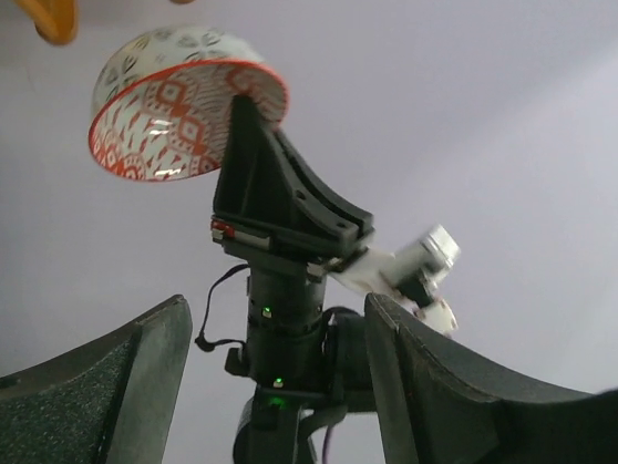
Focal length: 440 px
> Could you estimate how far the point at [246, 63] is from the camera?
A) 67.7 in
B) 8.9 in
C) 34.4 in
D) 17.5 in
B
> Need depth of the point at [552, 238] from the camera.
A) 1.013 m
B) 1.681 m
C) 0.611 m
C
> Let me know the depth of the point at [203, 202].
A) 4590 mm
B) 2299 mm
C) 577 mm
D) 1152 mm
C
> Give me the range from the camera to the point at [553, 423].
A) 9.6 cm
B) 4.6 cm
B
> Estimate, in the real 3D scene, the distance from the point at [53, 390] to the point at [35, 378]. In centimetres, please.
1.1 cm
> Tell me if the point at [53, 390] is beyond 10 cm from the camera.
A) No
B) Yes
A
